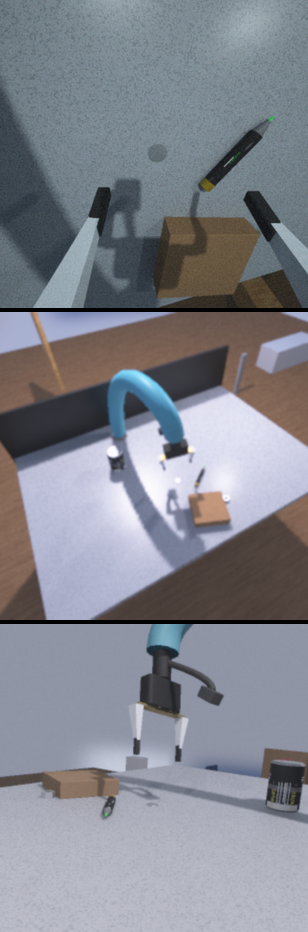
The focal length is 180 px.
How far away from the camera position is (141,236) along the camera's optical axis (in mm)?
293

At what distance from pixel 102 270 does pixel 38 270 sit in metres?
0.104

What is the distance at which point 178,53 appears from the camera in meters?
0.203

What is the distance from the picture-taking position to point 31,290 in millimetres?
297

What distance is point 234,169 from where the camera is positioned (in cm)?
27.4

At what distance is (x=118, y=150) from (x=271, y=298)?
1.445 metres

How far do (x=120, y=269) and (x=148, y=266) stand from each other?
49 mm

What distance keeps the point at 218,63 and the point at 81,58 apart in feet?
0.510

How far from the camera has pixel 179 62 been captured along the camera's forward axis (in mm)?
206

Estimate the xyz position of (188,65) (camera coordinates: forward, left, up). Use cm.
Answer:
(20.9, -3.9, 10.3)

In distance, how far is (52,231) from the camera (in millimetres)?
261

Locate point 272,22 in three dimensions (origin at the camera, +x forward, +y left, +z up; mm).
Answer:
(209, -133, 148)

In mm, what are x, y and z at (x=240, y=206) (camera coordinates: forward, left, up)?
(304, -142, -86)

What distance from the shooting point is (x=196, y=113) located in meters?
0.232

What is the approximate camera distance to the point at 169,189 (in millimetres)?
268

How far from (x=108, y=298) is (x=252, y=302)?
1220 mm

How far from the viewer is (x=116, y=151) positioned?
0.232 m
